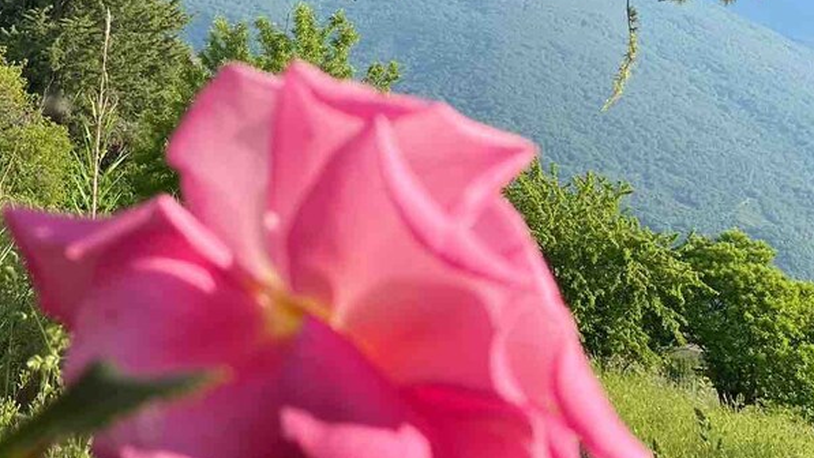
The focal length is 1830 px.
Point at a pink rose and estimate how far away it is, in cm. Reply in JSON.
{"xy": [336, 323], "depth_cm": 31.3}
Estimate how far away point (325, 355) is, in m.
0.30
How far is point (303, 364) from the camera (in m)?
0.30
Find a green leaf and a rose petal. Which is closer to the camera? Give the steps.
Green leaf: at (62, 425), depth ≈ 25.7 cm
Rose petal: at (390, 269), depth ≈ 30.5 cm
Depths: 25.7 < 30.5
Closer: green leaf
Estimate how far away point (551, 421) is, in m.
0.31
